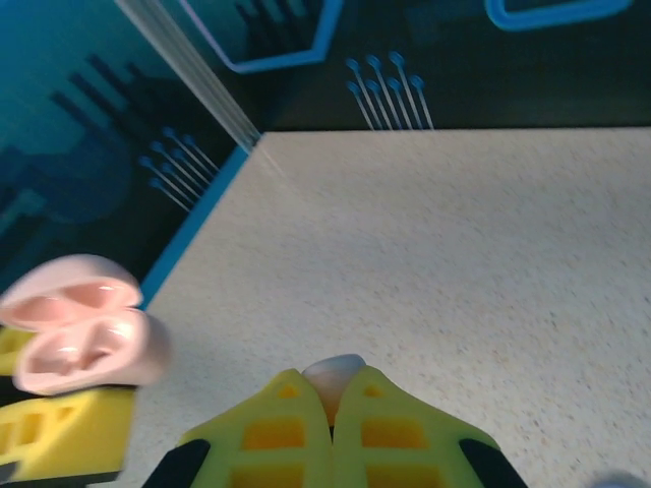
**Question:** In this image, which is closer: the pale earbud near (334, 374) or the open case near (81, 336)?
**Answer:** The pale earbud.

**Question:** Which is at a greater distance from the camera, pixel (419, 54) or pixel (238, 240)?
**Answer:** Pixel (238, 240).

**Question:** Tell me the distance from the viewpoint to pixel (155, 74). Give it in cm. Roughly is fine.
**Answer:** 72 centimetres.

